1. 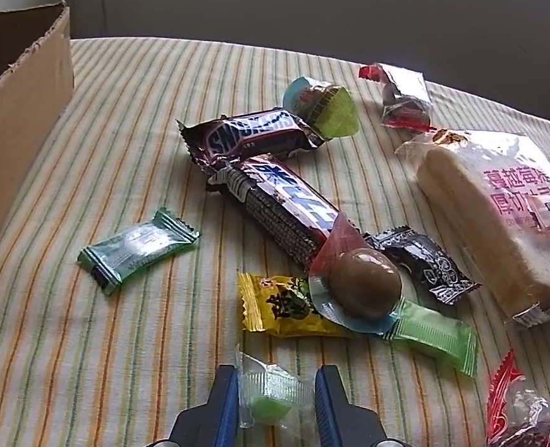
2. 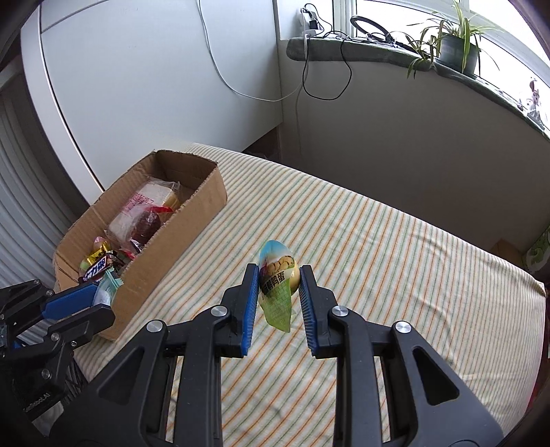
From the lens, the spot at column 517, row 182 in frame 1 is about 18.1 cm away.
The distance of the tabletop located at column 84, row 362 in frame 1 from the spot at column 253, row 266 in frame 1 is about 7.7 cm.
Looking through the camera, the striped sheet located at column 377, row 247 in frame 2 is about 22.8 cm away.
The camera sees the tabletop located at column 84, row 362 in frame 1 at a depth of 11.5 cm.
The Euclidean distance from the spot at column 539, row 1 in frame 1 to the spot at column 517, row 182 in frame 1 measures 72.8 cm.
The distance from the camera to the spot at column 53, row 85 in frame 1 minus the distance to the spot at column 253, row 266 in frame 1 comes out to 2.7 cm.
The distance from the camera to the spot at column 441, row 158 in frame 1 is 19.8 cm.
